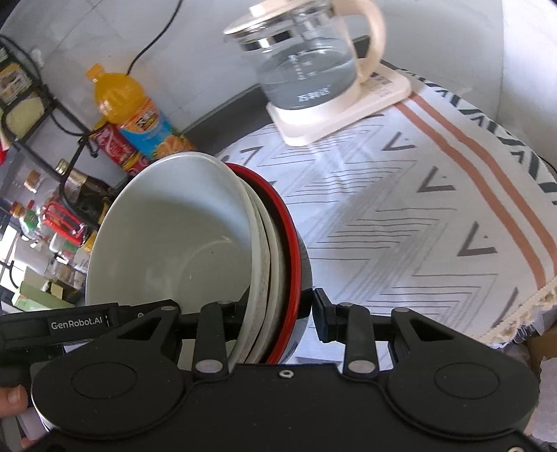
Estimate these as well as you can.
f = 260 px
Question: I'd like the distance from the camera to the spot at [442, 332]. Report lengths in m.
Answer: 0.067 meters

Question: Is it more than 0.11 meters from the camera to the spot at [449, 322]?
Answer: yes

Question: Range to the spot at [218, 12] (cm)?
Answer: 32.7 centimeters

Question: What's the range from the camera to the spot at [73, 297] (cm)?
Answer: 46.9 centimeters

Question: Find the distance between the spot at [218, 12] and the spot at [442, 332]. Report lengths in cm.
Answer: 51.9 centimeters

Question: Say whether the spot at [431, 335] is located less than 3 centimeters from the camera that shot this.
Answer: no

